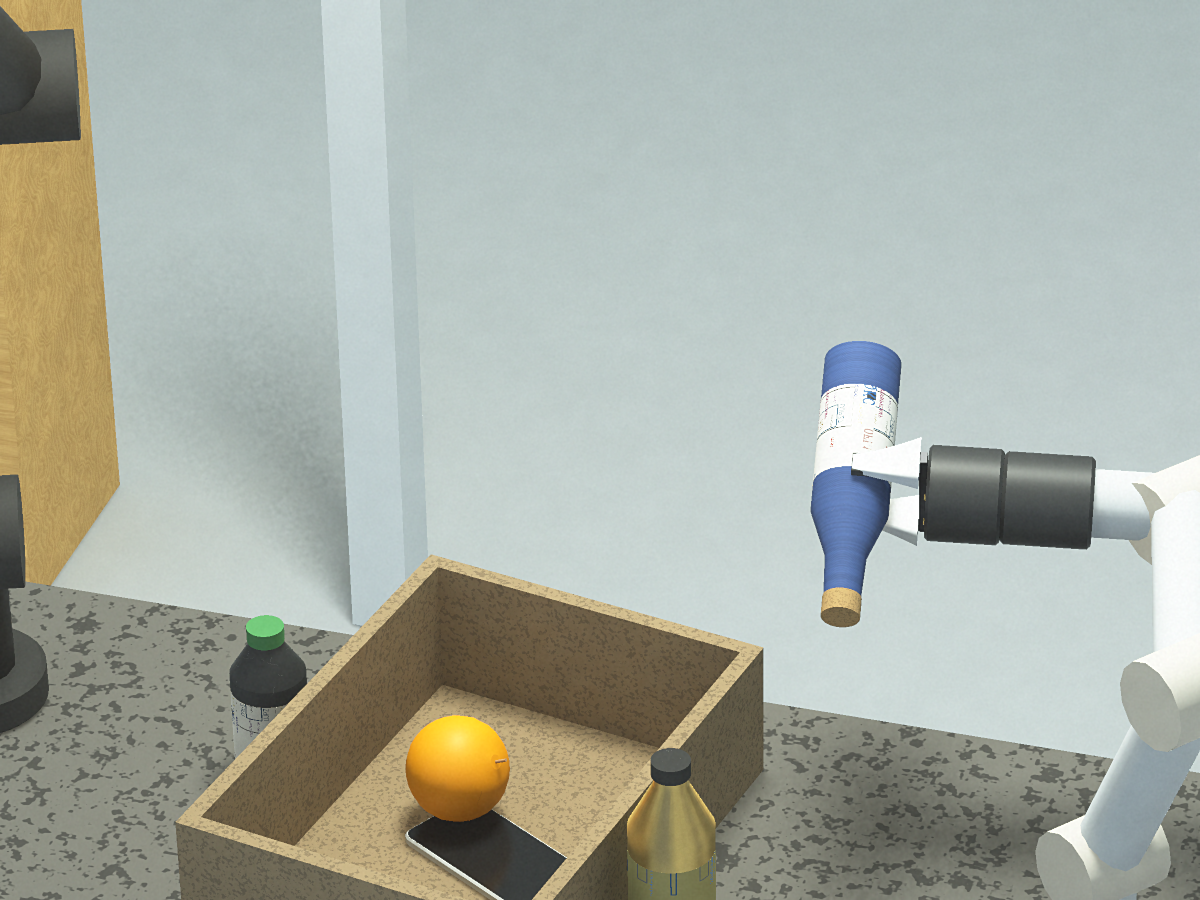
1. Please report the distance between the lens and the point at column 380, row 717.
4.11m
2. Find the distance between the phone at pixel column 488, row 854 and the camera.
4.00m
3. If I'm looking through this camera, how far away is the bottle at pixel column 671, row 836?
3.79m
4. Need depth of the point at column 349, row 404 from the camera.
5.46m
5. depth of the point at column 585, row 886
3.82m
